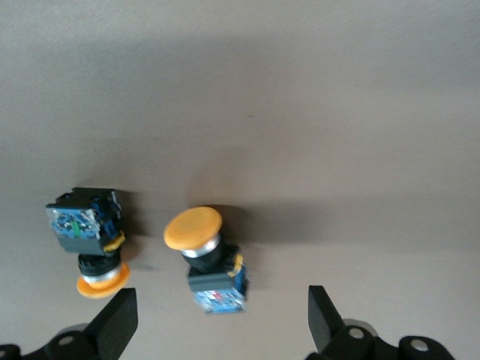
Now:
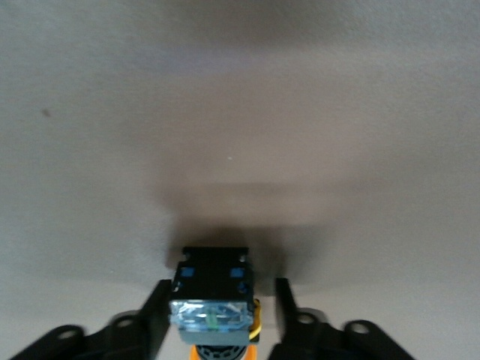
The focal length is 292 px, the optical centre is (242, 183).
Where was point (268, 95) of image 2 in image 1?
[92, 80]
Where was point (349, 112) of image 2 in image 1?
[135, 90]
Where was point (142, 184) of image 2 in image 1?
[41, 135]
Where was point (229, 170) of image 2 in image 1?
[85, 127]
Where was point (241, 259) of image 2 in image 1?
[103, 193]
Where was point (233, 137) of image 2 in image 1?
[81, 105]
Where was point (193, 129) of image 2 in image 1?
[60, 100]
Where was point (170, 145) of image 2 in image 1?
[51, 110]
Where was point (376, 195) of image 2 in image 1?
[172, 146]
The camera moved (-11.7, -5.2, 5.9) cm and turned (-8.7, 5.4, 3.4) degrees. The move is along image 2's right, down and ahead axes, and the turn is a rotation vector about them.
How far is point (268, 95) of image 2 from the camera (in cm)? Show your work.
In image 1: (92, 80)
Lens distortion: small
Corrected for the turn = (92, 80) rotated by (8.7, -5.4, -3.4) degrees = (35, 30)
Shift in x = 35 - 268 = -233 px
Pixels from centre = 35 - 242 = -207 px
Depth = (focal length * move right - pixels from centre * move ahead) / shift = (292 * (-11.7) - (-207) * 5.9) / (-233) = (-3416.4 - (-1221.3)) / (-233) = -2195.1 / (-233) = 9.4 cm
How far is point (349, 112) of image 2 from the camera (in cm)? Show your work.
In image 1: (135, 90)
Lens distortion: small
Corrected for the turn = (135, 90) rotated by (8.7, -5.4, -3.4) degrees = (87, 41)
Shift in x = 87 - 349 = -262 px
Pixels from centre = 87 - 242 = -155 px
Depth = (focal length * move right - pixels from centre * move ahead) / shift = (292 * (-11.7) - (-155) * 5.9) / (-262) = (-3416.4 - (-914.5)) / (-262) = -2501.9 / (-262) = 9.5 cm
